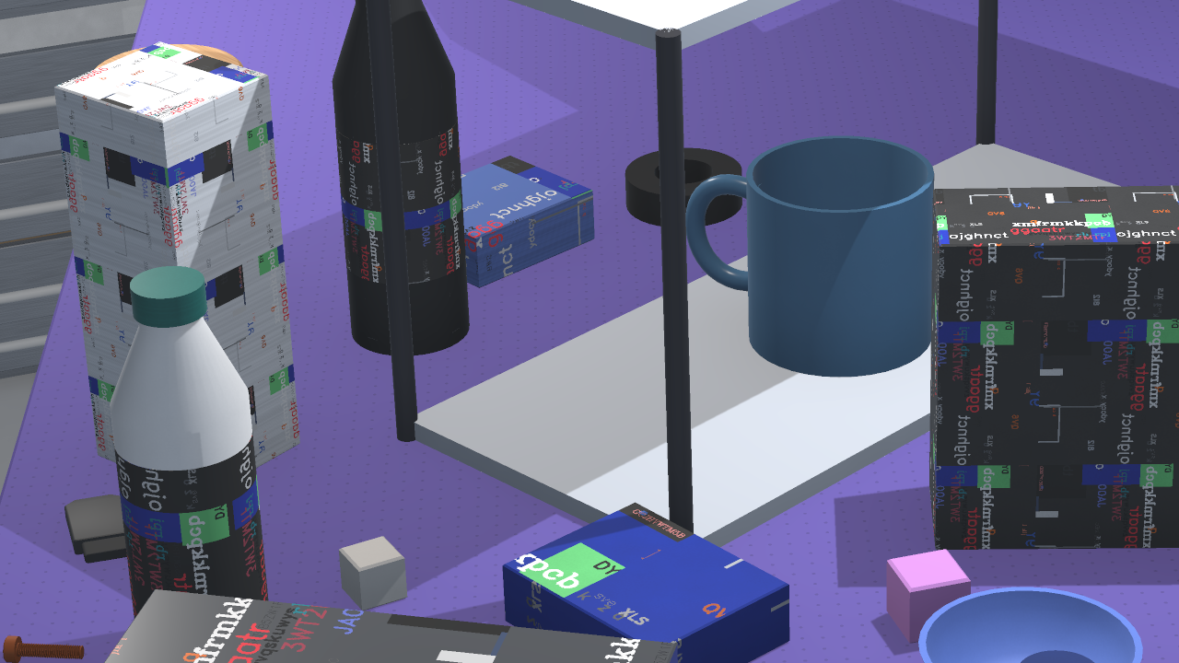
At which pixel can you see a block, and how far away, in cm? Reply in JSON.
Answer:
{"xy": [373, 573], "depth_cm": 142.1}

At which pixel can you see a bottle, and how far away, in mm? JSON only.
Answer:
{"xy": [185, 450], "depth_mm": 1325}

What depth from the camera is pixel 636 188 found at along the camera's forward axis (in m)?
1.767

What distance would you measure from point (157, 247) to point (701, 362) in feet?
0.941

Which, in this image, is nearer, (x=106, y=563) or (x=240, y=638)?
(x=240, y=638)

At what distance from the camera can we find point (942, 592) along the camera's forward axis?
1.380 m

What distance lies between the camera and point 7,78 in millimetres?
3336

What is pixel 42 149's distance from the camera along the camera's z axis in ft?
11.557

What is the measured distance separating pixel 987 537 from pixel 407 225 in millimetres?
340

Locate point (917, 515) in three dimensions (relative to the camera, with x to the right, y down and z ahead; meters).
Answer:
(0.148, 0.083, 1.484)

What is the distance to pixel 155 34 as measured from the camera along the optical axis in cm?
204.3

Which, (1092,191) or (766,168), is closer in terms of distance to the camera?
(1092,191)

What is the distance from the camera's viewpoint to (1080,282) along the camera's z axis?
139.2cm

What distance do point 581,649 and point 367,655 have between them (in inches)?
3.26

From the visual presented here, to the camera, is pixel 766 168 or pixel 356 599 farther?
pixel 766 168

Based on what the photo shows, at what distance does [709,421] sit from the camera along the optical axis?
5.083 ft

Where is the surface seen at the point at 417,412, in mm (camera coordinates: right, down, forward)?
(-83, 39, 1588)

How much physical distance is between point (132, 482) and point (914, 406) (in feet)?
1.323

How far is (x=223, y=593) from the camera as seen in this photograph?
135.9 cm
